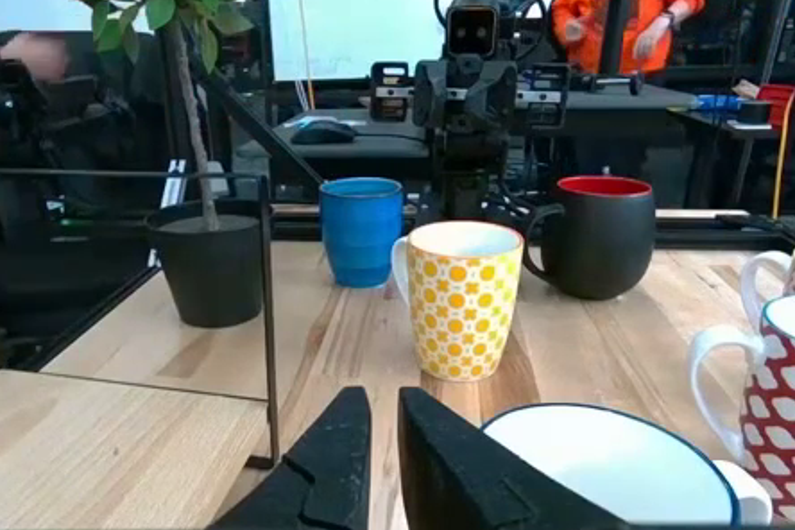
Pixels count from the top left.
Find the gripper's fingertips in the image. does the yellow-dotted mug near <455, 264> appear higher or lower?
Higher.
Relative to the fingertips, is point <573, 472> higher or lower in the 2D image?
Lower.
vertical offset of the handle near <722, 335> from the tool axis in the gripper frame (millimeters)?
66 millimeters down.
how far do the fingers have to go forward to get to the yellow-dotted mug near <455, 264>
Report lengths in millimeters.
Approximately 290 millimeters.
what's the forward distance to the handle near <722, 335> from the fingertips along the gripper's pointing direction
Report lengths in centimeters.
Approximately 19.2 centimeters.
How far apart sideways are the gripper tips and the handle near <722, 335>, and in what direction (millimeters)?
198 millimeters to the right.
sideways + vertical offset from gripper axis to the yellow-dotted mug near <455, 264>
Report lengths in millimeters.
72 millimeters to the right, 55 millimeters down.
